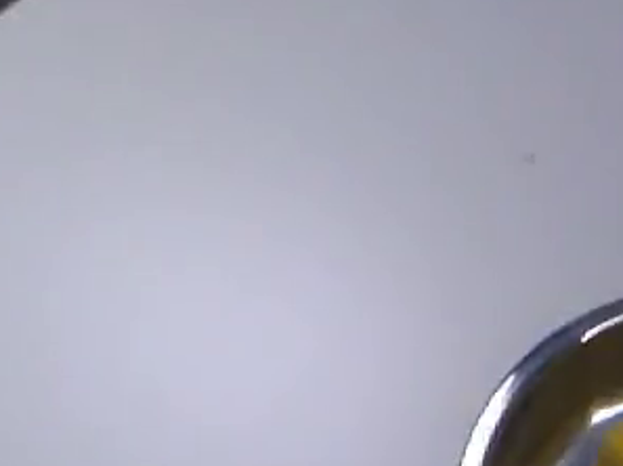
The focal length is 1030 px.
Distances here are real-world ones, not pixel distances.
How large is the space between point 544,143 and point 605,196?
0.04 metres

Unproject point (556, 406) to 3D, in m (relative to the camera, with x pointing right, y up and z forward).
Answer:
(0.090, -0.064, 0.398)

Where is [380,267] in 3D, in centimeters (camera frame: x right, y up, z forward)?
(3.1, -1.6, 47.8)

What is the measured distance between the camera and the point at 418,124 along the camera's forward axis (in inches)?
21.02

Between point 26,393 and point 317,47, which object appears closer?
point 26,393

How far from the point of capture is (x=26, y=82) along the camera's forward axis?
56.9 centimetres

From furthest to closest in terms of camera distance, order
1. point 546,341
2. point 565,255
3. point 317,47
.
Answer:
point 317,47
point 565,255
point 546,341

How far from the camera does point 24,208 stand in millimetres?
512

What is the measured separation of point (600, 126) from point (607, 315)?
15.9 cm

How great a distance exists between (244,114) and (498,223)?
0.14 metres

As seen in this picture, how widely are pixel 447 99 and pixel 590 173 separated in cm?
8.2

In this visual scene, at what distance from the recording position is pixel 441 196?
19.81 inches

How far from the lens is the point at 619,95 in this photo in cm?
54.2

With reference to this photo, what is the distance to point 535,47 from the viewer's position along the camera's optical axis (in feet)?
1.86

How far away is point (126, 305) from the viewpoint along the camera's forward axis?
1.543 ft

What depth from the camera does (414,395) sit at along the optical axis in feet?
1.43

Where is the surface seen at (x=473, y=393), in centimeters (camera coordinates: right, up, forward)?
(6.6, -6.6, 43.7)

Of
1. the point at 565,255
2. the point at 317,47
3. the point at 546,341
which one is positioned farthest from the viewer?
the point at 317,47

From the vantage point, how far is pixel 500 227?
490 millimetres

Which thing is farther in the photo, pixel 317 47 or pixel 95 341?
pixel 317 47

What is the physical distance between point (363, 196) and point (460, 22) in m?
0.14

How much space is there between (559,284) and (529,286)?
0.01 metres

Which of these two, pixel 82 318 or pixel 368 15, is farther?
pixel 368 15
